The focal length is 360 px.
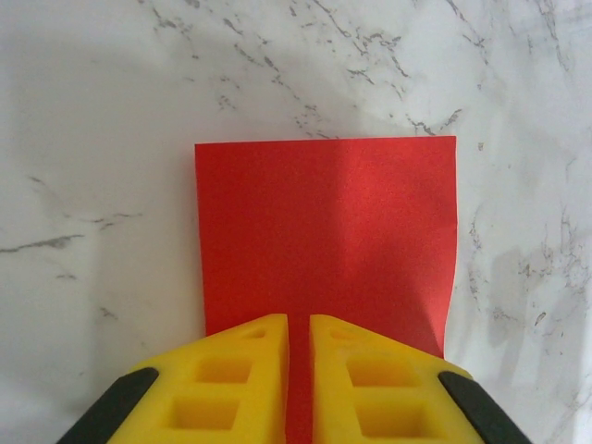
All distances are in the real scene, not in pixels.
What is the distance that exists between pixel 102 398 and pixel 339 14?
9.6 centimetres

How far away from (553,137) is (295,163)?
164 millimetres

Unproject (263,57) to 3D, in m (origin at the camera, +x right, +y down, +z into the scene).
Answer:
(-0.007, -0.036, 0.080)

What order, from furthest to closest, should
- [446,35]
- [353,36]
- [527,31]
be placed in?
[527,31]
[446,35]
[353,36]

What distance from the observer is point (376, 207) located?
0.11 meters

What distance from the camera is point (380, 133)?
106mm

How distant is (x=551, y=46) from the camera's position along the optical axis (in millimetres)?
166

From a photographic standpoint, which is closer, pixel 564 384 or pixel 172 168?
pixel 172 168

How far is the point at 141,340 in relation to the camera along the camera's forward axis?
0.07m

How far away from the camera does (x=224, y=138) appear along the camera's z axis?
7.7 cm

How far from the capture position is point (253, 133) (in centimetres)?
8.1

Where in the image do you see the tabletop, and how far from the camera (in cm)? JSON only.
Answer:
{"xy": [92, 139], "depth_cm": 6.3}

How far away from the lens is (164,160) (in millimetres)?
70

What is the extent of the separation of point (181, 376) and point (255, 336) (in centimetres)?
2.0

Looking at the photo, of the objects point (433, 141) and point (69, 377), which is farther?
point (433, 141)

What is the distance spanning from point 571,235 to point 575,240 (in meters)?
0.01

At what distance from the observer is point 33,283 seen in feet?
0.20

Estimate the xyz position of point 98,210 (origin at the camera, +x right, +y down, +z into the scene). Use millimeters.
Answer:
(-35, -2, 65)
